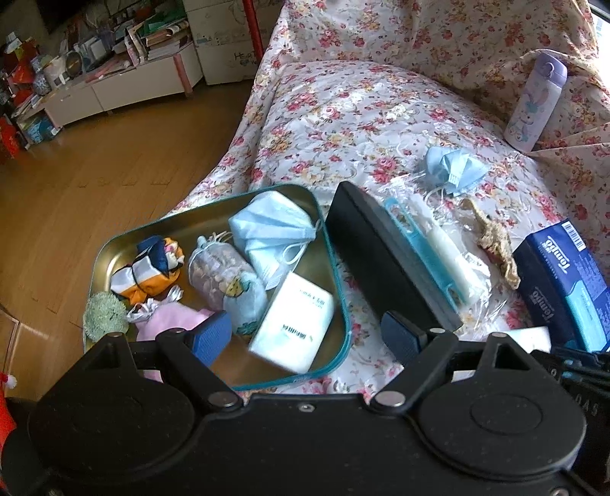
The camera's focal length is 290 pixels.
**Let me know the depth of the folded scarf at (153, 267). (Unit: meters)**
0.26 m.

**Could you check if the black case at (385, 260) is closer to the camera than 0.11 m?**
Nope.

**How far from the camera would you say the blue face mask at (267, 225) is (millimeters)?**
256 mm.

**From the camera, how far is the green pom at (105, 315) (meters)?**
0.24 m.

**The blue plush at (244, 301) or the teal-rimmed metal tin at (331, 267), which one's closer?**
The blue plush.

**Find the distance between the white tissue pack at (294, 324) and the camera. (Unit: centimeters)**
21 cm.

